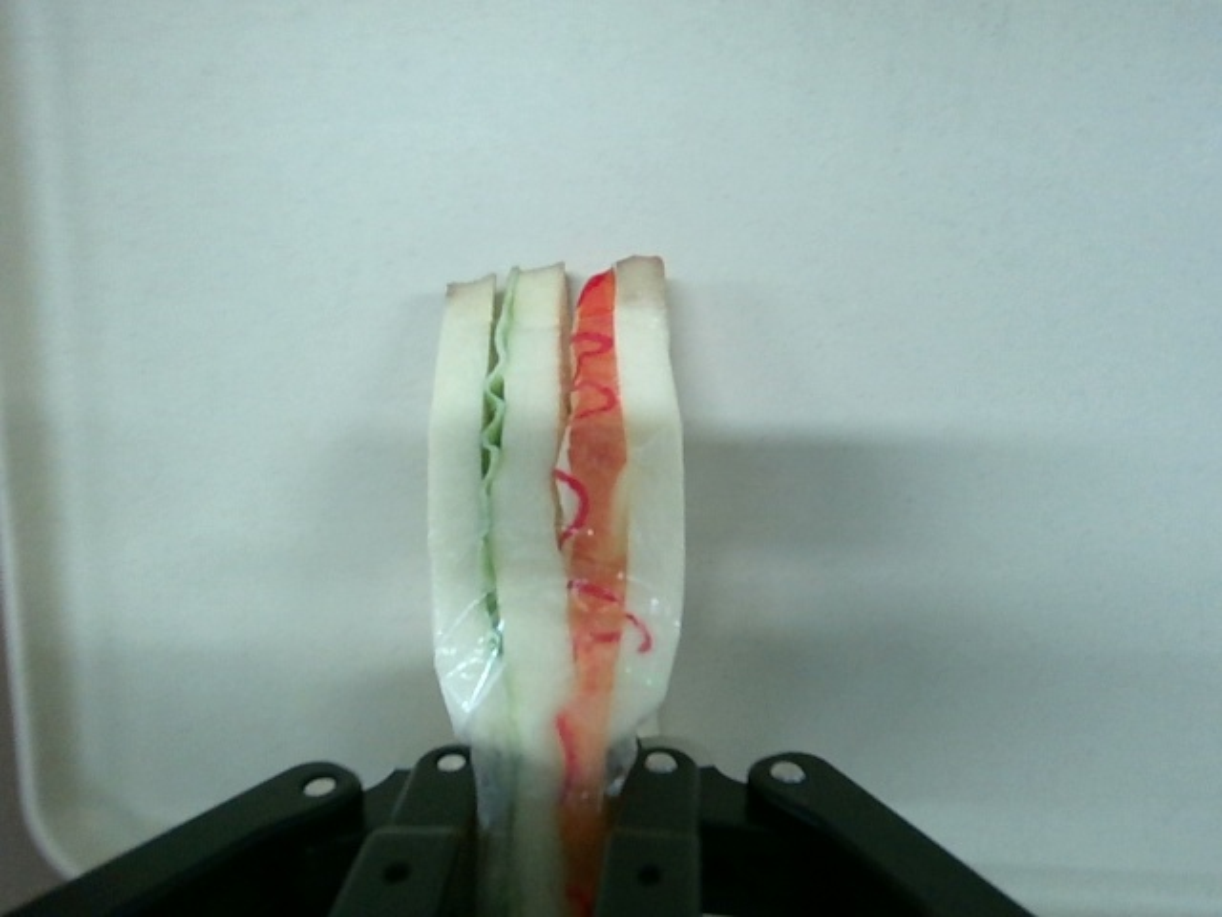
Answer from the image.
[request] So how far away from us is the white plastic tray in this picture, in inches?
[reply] 7.1 inches.
